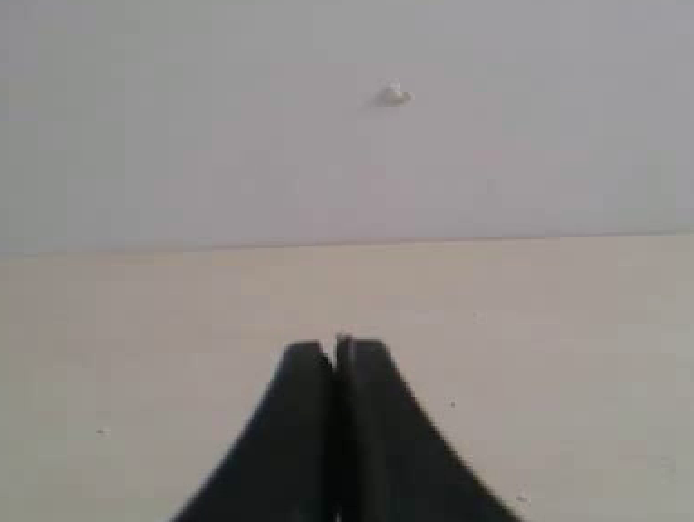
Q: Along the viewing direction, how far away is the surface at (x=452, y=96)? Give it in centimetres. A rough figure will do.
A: Approx. 67 centimetres.
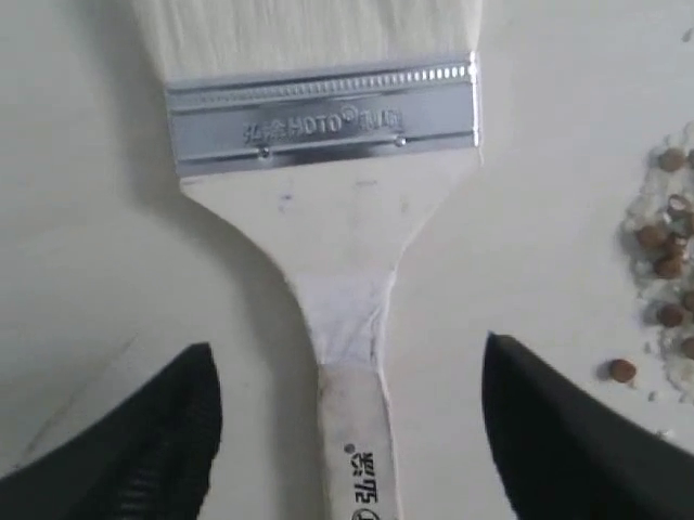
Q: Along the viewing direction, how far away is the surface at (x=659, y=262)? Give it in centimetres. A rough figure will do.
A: Approx. 18 centimetres.
